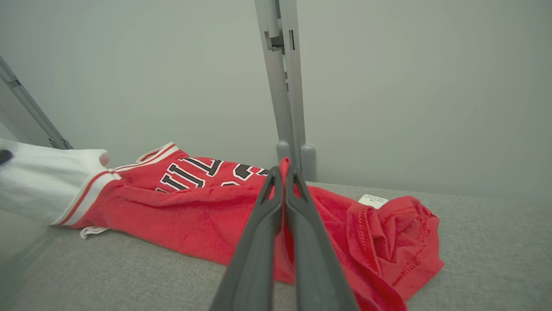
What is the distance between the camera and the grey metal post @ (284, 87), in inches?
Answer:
It's roughly 18.3 inches from the lens.
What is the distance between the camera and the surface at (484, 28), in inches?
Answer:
It's roughly 12.3 inches from the lens.
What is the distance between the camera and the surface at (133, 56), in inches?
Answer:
It's roughly 20.8 inches from the lens.
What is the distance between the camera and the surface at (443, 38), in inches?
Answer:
It's roughly 13.3 inches from the lens.
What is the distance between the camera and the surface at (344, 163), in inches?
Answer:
It's roughly 21.2 inches from the lens.
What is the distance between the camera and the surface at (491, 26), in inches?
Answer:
It's roughly 12.2 inches from the lens.
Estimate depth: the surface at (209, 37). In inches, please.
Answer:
Its depth is about 17.8 inches.
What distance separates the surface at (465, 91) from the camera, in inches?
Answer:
Its depth is about 14.6 inches.
